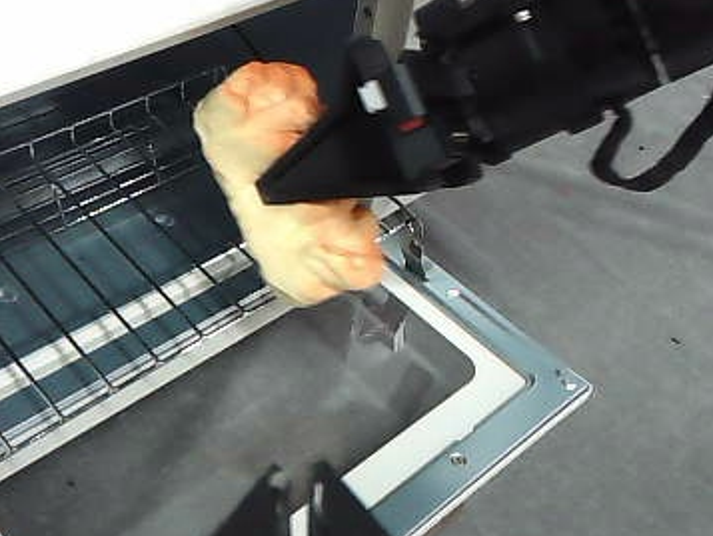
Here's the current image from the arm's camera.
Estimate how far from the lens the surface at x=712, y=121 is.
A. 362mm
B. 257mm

A

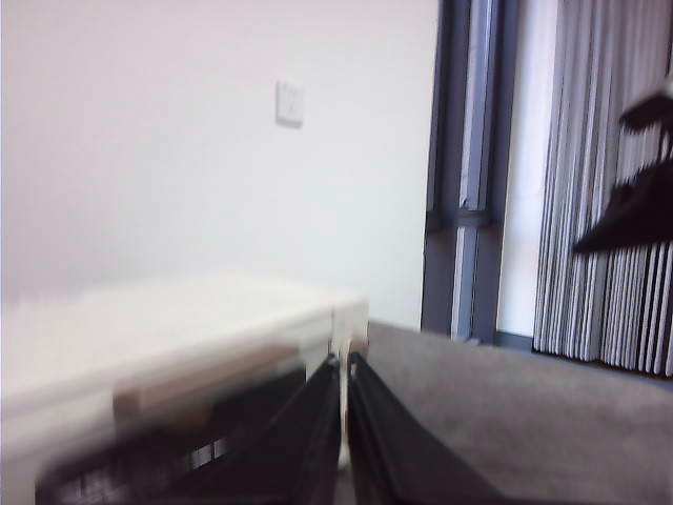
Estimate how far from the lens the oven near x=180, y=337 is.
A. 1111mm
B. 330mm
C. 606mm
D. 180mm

B

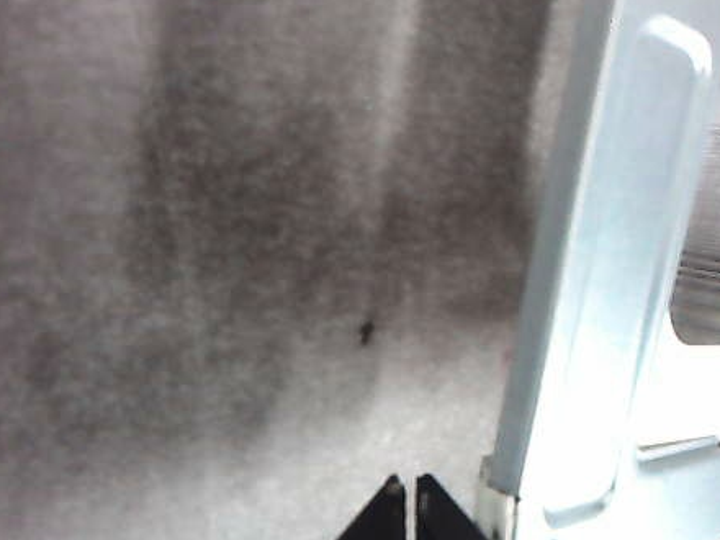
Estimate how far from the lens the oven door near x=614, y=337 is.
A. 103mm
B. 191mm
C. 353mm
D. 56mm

A

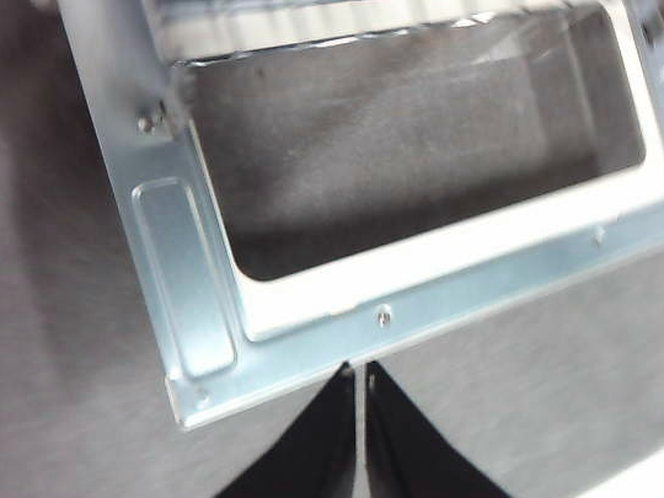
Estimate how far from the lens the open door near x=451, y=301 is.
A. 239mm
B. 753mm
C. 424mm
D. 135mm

A

